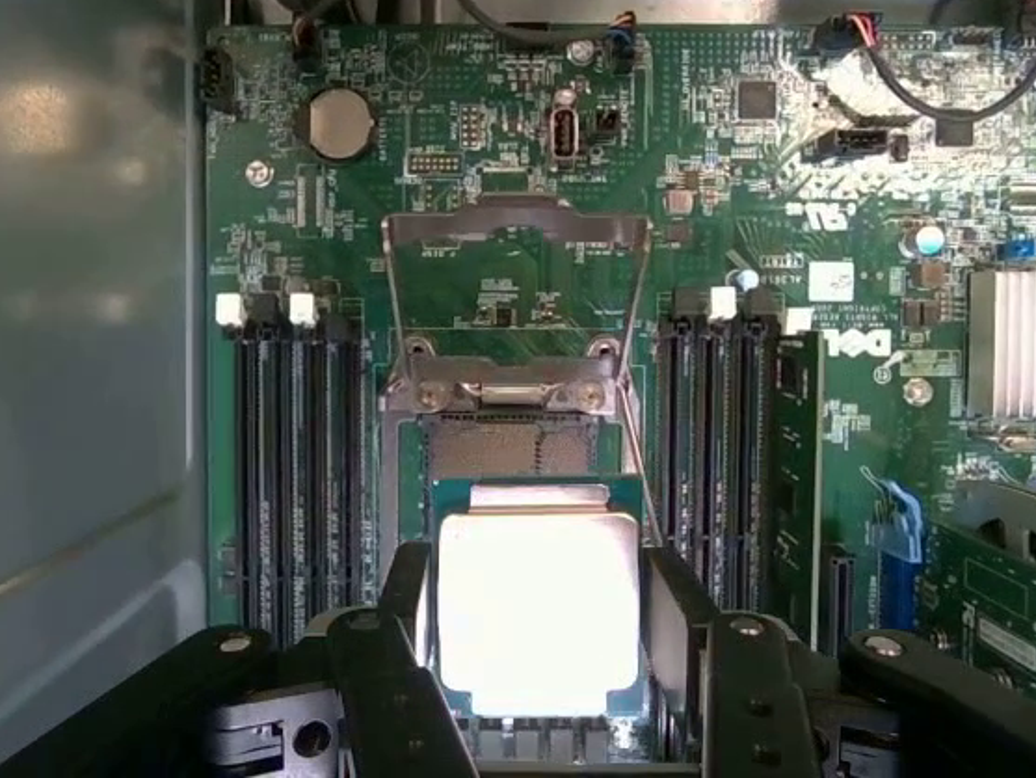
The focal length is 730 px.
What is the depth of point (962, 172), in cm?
21.5
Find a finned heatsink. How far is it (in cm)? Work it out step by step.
Pixel: (1025, 341)
Endpoints: (1022, 270), (1022, 419)
Apparent size = 419 − 270 = 149 px
Actual size ≈ 4.2 cm
Distance = focal length × actual size ÷ apparent size = 730 × 4.2 ÷ 149 = 20.6 cm
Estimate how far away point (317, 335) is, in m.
0.207
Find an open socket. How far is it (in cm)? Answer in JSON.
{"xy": [519, 440], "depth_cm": 21.4}
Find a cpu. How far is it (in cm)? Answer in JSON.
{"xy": [538, 607], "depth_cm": 13.5}
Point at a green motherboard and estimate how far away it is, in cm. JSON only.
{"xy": [447, 146], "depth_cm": 21.8}
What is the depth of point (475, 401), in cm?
21.4
